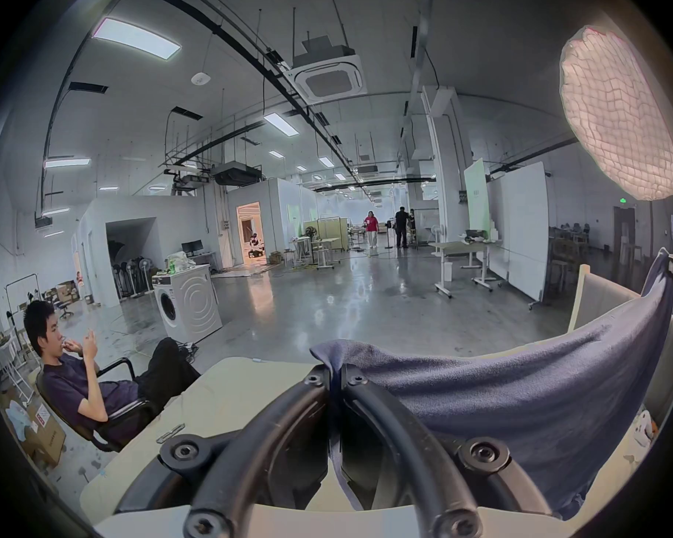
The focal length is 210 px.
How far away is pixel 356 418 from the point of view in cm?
7.1

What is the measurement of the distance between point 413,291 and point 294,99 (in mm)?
3970

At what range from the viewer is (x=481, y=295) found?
100.66 inches

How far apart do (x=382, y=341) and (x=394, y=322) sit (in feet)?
1.318

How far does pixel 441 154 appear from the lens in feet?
15.268

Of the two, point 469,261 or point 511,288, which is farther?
point 469,261

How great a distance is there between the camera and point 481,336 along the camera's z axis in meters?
1.656

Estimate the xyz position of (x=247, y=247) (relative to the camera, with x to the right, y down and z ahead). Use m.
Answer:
(-3.174, -0.788, 7.107)

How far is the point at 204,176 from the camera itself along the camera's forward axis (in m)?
5.801

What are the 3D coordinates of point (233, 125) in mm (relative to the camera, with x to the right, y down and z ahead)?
(-2729, -3865, 4319)

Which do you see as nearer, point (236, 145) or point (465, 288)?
point (465, 288)

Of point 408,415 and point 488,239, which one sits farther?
point 488,239

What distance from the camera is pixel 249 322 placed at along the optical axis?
2.615 m

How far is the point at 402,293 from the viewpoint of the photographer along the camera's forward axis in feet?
10.311

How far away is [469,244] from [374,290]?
1.673m

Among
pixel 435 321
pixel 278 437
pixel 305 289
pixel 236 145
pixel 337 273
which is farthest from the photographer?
pixel 236 145

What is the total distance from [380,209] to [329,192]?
1.858m

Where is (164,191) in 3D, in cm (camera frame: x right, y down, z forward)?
(-576.7, -266.9, 521.9)

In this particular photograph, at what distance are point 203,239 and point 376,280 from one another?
609.7cm

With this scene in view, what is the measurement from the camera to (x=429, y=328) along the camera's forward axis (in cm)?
201.7

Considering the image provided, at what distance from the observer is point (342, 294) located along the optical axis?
3.433 meters

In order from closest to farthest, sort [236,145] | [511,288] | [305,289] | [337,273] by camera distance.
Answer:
[511,288]
[305,289]
[337,273]
[236,145]

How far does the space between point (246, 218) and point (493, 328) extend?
293.37 inches
